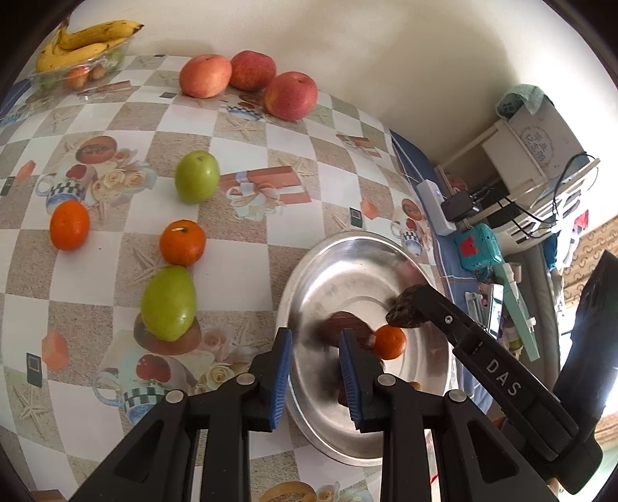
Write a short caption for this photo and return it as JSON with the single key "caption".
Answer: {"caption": "A robot gripper works above a patterned table set with fruit and a metal bowl"}
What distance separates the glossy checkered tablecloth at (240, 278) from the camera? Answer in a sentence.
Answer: The depth is 0.192 m.
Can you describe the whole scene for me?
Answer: A table with a patterned checkered cover holds loose fruit, a clear container with bananas, and a shiny metal bowl with more items in it. Black robot parts with two blue-edged fingers reach in from the bottom, and another black arm reaches in from the right. Behind the table are a pale wall and a cluttered area with a white stand and cables.
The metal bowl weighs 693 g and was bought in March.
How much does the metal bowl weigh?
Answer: 693 g
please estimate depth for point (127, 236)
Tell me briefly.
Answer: Maybe 0.149 m.
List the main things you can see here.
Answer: Bananas, reddish and green fruit, orange fruit, metal bowl, tablecloth, robot gripper, cables
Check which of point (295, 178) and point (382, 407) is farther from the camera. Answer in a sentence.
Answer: I think point (295, 178).
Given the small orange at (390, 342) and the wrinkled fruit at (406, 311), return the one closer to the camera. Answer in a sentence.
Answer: It looks like the wrinkled fruit is nearer.
